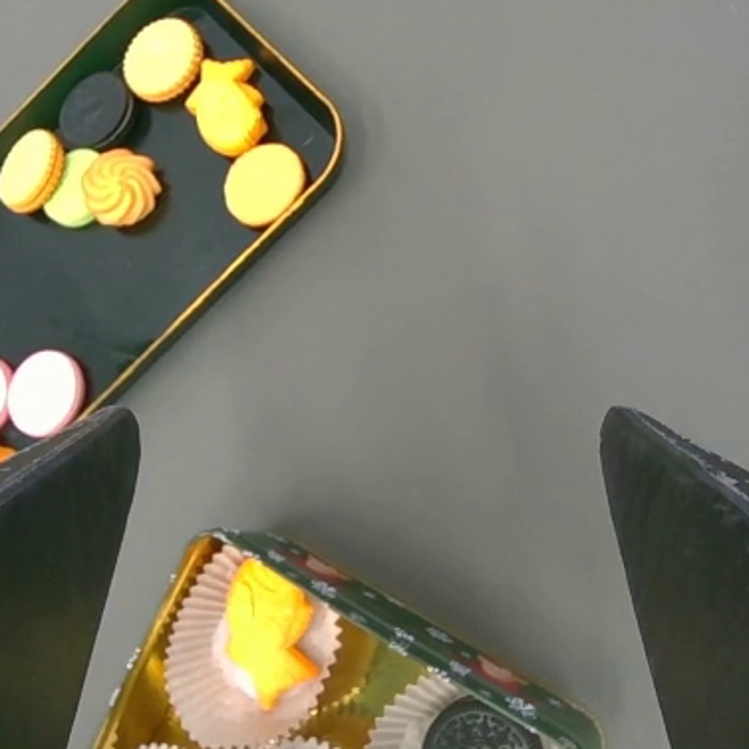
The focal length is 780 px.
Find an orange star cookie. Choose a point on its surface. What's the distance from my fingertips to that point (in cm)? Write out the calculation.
Where the fingertips would meet: at (367, 424), depth ≈ 14.9 cm
Orange star cookie: at (273, 630), depth ≈ 31.9 cm
Forward = object depth - fingertip depth = 31.9 - 14.9 = 17.0 cm
Right of the fingertips ≈ -4.3 cm
Down from the fingertips ≈ 10.8 cm
Straight-line distance = sqrt(forward^2 + right^2 + down^2) = sqrt(17.0^2 + (-4.3)^2 + 10.8^2) = 20.6 cm
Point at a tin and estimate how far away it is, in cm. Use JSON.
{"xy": [348, 670], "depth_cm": 31.2}
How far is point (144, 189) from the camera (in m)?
0.41
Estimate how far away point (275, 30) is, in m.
0.43
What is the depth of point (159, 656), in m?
0.32
